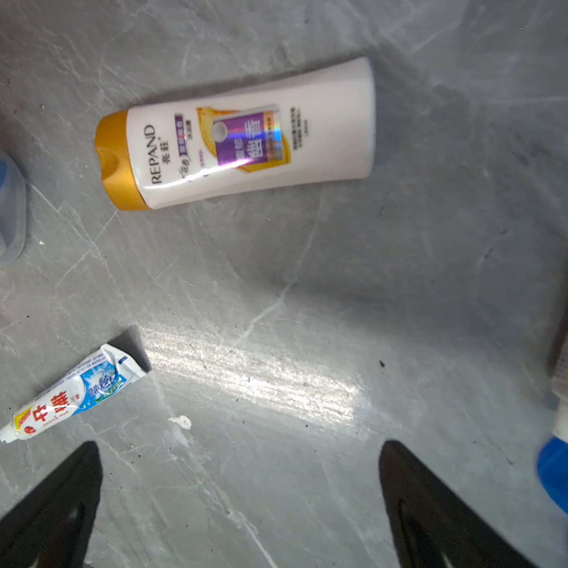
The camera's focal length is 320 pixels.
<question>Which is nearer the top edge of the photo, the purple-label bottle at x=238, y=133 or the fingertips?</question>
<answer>the purple-label bottle at x=238, y=133</answer>
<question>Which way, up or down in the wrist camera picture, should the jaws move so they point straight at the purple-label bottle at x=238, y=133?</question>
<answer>up</answer>
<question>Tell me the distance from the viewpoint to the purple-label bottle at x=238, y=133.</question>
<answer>12.4cm</answer>
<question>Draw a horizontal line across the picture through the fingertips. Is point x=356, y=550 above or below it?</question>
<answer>below</answer>
